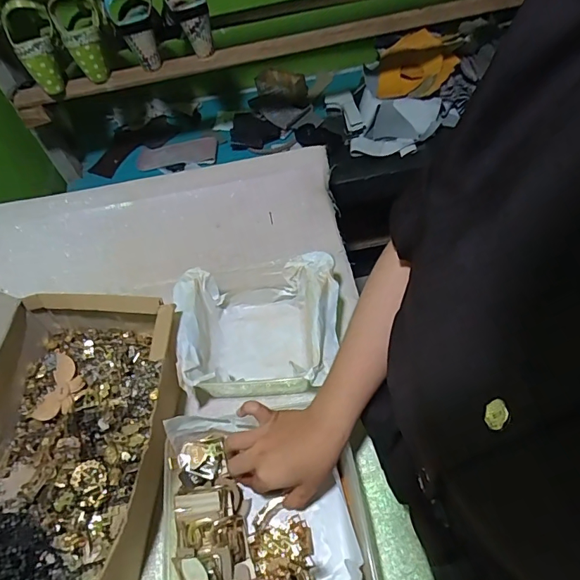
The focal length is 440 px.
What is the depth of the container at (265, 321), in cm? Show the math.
Opposite edges: (176, 341), (338, 340)
True size ≈ 21.4 cm
Apparent size = √((338 − 176)² + (341 − 340)²) = 162 px
Depth = focal length × true size ÷ apparent size = 440 × 21.4 ÷ 162 = 58.1 cm
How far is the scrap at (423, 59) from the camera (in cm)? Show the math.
Opposite edges: (379, 62), (459, 62)
True size ≈ 18.0 cm
Apparent size = 459 − 379 = 80 px
Depth = focal length × true size ÷ apparent size = 440 × 18.0 ÷ 80 = 99.0 cm
